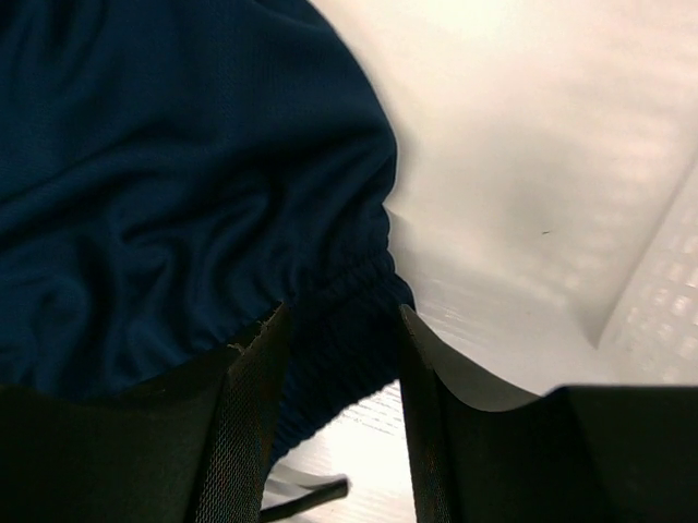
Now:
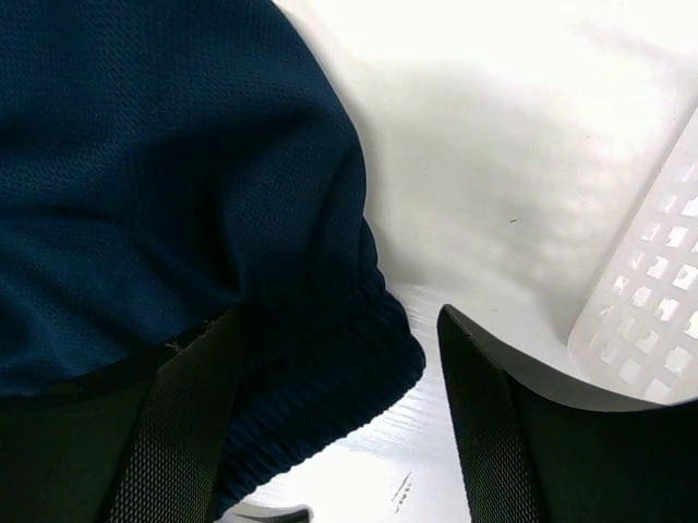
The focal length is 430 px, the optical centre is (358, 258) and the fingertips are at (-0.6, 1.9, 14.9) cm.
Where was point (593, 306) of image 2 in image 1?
[622, 311]
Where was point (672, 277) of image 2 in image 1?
[686, 279]
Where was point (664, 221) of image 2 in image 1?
[682, 233]
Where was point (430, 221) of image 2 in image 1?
[469, 231]
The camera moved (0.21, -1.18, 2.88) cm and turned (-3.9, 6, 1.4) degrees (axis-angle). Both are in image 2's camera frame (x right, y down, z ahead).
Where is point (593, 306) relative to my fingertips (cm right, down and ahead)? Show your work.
Same point in image 1: (622, 311)
Lens distortion: small
Without the rotation = (622, 311) rotated by (3.9, -6, -1.4) degrees = (563, 274)
Disparity in y = 274 - 306 = -32 px
Pixels from centre = 274 - 258 = 16 px
Depth = (focal length * move down - pixels from centre * move ahead) / disparity = (430 * (-1.18) - 16 * 2.88) / (-32) = (-507.4 - 46.08) / (-32) = -553.48 / (-32) = 17.3 cm
Right of the camera ≈ 9.6 cm
Down from the camera ≈ 2.0 cm
From the fingertips = (right, down, depth) - fingertips = (9.6, 2.0, 17.3) - (-0.6, 1.9, 14.9) = (10.2, 0.1, 2.4) cm
If I closed now, would that point be between the fingertips? no
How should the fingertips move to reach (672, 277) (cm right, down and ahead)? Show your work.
Same point in image 1: (686, 279)
Lens distortion: small
Without the rotation = (686, 279) rotated by (3.9, -6, -1.4) degrees = (620, 242)
Disparity in x = 620 - 672 = -52 px
Pixels from centre = 620 - 358 = 262 px
Depth = (focal length * move right - pixels from centre * move ahead) / disparity = (430 * 0.21 - 262 * 2.88) / (-52) = (90.3 - 754.56) / (-52) = -664.26 / (-52) = 12.8 cm
Right of the camera ≈ 9.5 cm
Down from the camera ≈ 0.6 cm
From the fingertips = (right, down, depth) - fingertips = (9.5, 0.6, 12.8) - (-0.6, 1.9, 14.9) = (10.1, -1.3, -2.1) cm
If I closed now, would that point be between the fingertips? no
